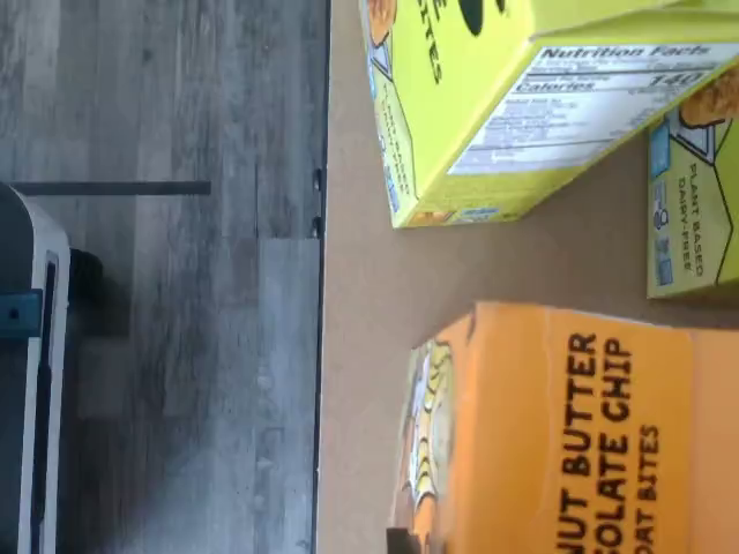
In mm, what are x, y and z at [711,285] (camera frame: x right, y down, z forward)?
(108, -1, 228)

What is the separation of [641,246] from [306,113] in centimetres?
80.0

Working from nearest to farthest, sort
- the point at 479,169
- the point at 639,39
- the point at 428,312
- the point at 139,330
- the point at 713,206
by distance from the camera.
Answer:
the point at 639,39
the point at 479,169
the point at 713,206
the point at 428,312
the point at 139,330

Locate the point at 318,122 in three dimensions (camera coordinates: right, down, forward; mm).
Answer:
(-88, -240, 1004)

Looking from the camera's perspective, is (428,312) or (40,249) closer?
(428,312)

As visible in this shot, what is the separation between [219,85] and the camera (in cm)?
100.4

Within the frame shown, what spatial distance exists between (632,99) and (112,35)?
1015 millimetres

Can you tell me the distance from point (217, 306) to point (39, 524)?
376mm

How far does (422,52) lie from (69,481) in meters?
0.893

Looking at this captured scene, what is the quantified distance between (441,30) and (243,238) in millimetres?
834

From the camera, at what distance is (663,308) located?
0.865ft

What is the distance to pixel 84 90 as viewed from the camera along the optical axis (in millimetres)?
994

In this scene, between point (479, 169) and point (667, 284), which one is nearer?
point (479, 169)

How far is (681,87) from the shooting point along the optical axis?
0.485 ft

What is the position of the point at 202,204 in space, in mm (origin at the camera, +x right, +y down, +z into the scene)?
(-248, -119, 977)

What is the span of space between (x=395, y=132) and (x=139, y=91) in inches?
34.41

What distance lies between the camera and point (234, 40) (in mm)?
1016

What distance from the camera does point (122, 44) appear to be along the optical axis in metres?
1.007

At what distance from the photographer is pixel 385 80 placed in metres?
0.232

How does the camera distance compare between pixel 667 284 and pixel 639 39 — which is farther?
pixel 667 284

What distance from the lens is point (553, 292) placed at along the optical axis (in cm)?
26.5

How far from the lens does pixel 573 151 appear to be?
0.186 m

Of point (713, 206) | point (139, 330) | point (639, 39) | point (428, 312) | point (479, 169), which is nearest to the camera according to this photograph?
point (639, 39)
